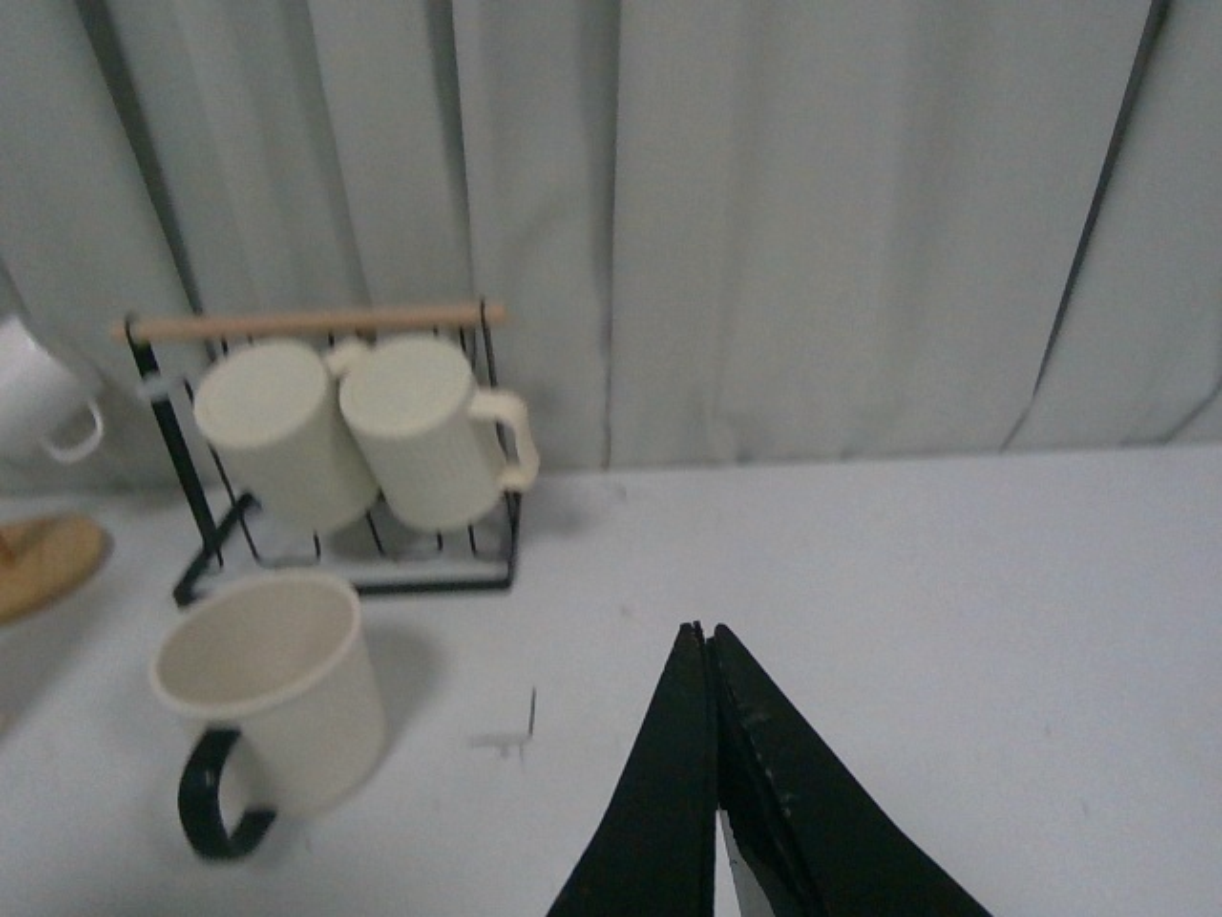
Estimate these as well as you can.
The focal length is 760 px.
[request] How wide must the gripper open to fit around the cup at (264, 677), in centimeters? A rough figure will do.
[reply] 8 cm
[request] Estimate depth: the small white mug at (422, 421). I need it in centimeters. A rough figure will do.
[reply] 41 cm
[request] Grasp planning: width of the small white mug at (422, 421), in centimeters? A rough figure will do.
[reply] 8 cm
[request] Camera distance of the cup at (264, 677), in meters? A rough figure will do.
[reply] 0.41 m
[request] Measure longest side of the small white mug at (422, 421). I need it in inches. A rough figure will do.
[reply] 5 in
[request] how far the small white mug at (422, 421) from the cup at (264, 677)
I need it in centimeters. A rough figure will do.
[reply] 16 cm
